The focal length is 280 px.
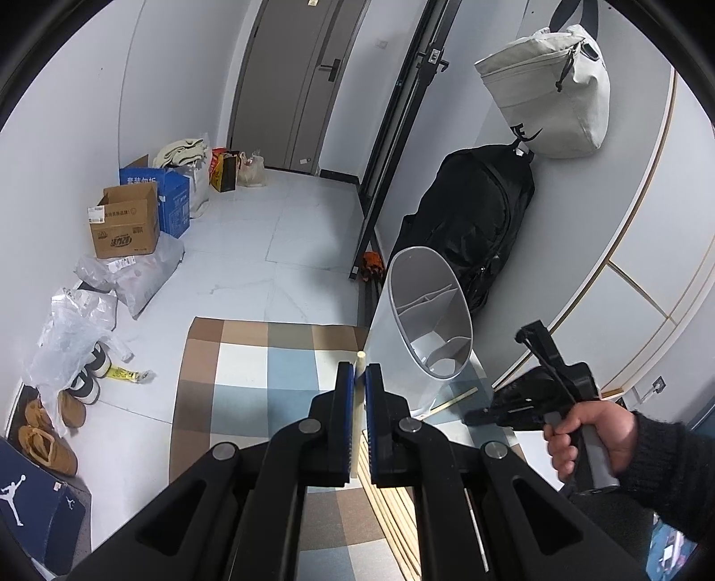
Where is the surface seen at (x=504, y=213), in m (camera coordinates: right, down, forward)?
(0.251, -0.154, 0.402)

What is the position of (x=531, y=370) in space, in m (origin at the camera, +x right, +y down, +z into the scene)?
(0.196, 0.074, 0.258)

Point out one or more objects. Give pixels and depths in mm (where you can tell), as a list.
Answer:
- checked mat (250, 371): 308 mm
- pale chopstick (356, 416)
- grey utensil holder (429, 309): 279 mm

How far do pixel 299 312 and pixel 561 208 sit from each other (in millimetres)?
883

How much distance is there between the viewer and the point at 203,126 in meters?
1.48

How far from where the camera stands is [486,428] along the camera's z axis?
1.084ft

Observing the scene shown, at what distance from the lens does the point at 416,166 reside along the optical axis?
1.07 meters

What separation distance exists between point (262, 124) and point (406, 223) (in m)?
2.01

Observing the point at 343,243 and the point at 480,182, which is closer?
the point at 480,182

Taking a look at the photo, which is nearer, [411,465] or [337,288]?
[411,465]

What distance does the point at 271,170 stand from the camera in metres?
2.13

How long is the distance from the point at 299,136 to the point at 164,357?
208.9 centimetres

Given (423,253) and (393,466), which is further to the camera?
(423,253)

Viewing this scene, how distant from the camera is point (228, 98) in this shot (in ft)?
5.28

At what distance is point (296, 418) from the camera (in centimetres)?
28.2

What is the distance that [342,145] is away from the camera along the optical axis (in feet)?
6.94

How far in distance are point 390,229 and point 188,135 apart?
4.798ft

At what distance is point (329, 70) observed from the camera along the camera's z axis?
1610 mm
